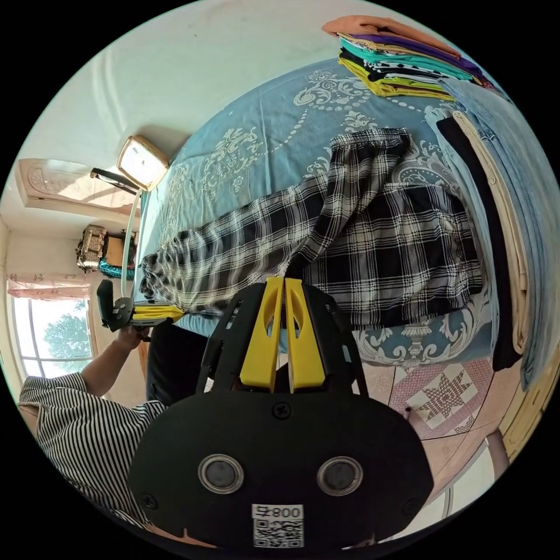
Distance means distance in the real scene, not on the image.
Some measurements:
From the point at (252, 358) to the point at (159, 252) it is 30.1 in.
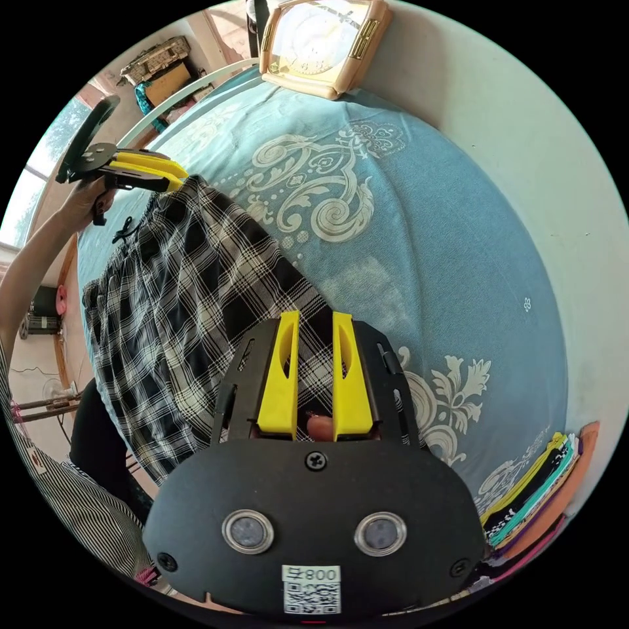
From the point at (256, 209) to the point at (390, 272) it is 7.5 in.
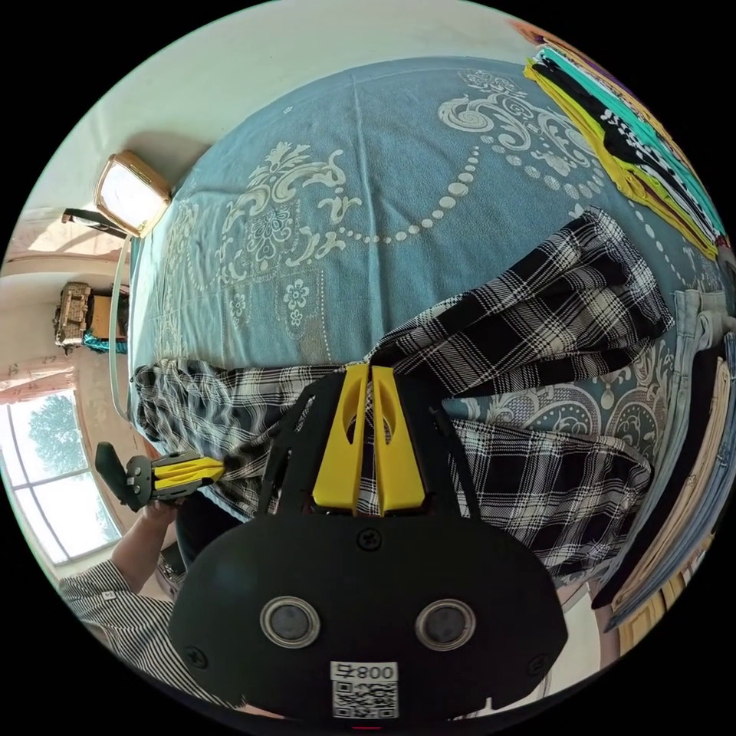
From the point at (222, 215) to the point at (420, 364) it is 17.3 in.
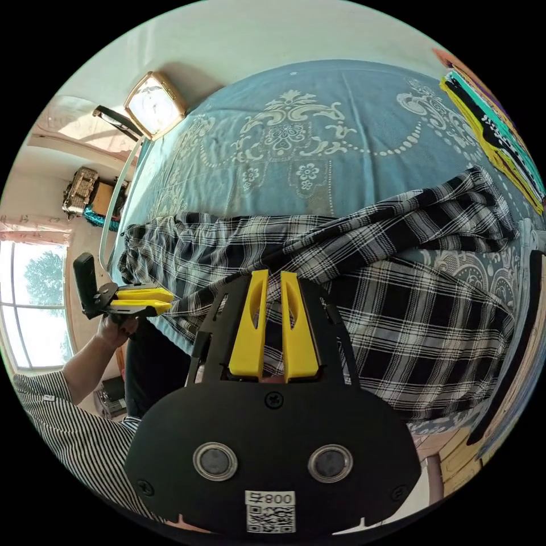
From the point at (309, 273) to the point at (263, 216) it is 4.7 in.
